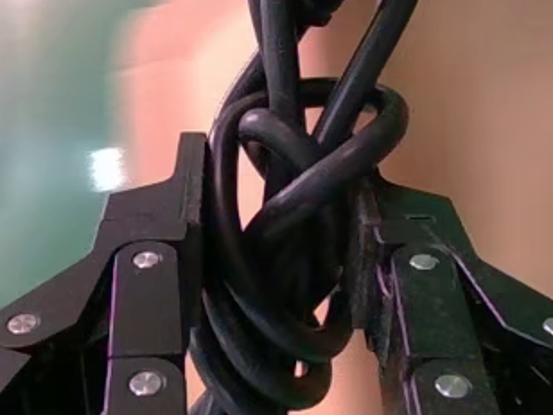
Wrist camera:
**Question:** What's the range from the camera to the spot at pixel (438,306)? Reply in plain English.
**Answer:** In camera coordinates, the spot at pixel (438,306) has a depth of 11.5 cm.

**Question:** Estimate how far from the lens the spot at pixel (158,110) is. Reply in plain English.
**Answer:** From where the picture was taken, the spot at pixel (158,110) is about 45.6 cm away.

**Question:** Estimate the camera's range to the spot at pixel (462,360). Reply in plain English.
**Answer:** The spot at pixel (462,360) is at a depth of 10.5 cm.

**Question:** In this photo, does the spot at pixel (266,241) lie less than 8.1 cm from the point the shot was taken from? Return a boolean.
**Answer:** false

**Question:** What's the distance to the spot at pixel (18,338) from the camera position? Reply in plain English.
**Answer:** In camera coordinates, the spot at pixel (18,338) has a depth of 10.6 cm.

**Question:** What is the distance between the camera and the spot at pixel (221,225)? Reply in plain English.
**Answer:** From the lens, the spot at pixel (221,225) is about 14.7 cm away.

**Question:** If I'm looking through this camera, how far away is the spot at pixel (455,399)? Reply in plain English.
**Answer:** In this image, the depth of the spot at pixel (455,399) is roughly 9.9 cm.

